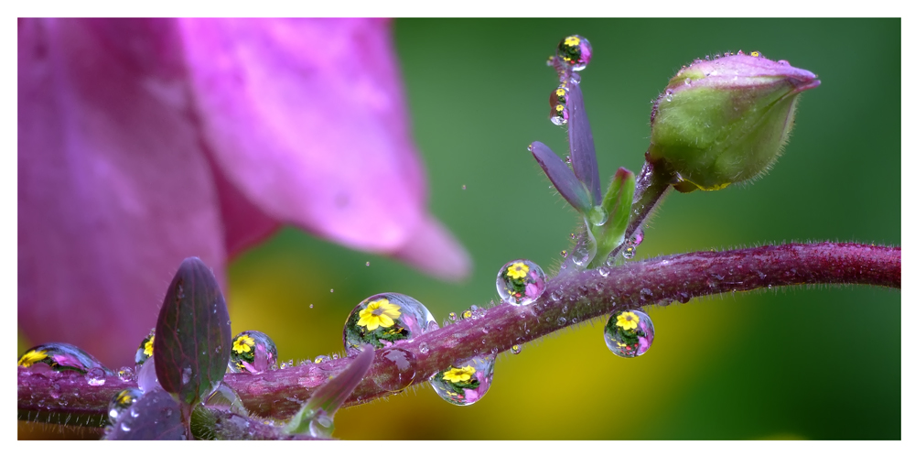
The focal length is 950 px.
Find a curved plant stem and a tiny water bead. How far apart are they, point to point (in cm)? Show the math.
Curved plant stem: pixel (511, 326), depth ≈ 4.8 cm
Tiny water bead: pixel (385, 321), depth ≈ 4.9 cm
Gap in the image plane ≈ 0.6 cm
Depth gap = 4.9 - 4.8 = 0.1 cm
Total distance = sqrt(gap in the image plane^2 + depth gap^2) = sqrt(0.6^2 + 0.1^2) = 0.6 cm
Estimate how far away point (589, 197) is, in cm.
5.0
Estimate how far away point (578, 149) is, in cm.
5.0
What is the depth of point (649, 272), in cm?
4.8
